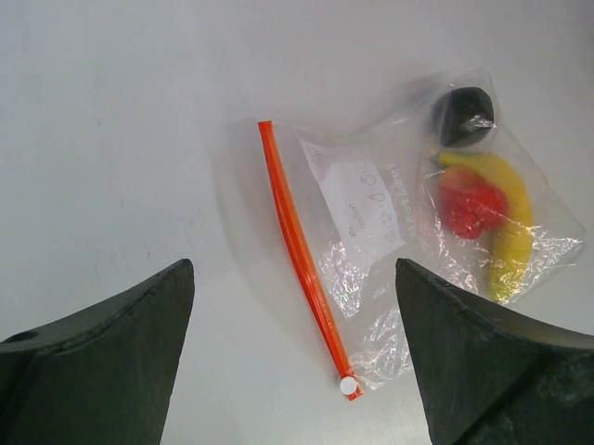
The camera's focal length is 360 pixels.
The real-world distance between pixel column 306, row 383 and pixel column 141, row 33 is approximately 42.4 cm.
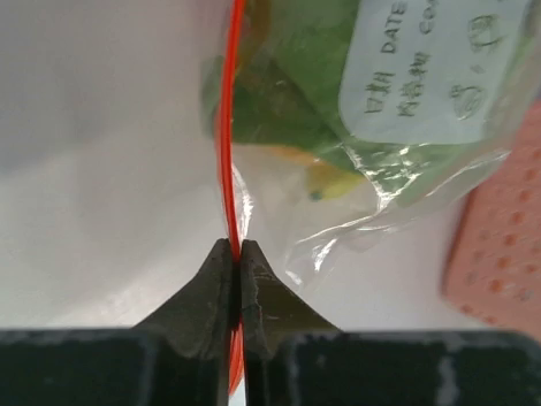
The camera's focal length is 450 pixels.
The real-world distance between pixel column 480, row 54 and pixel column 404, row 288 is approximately 30.1 cm.
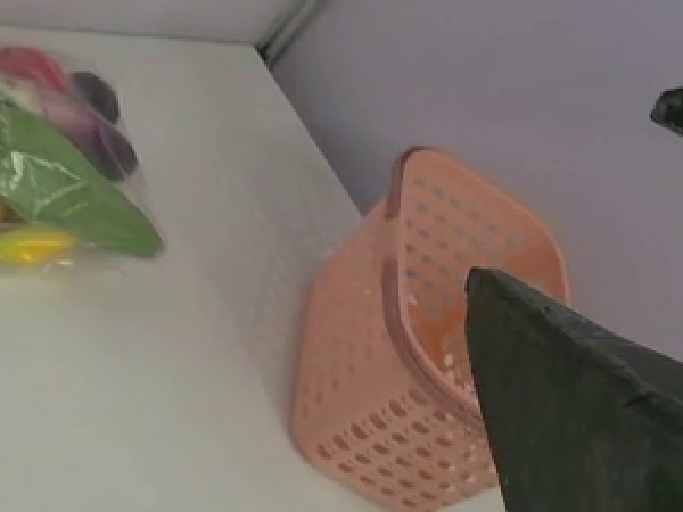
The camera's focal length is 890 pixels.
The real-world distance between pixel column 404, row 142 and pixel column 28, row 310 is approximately 53.1 cm.
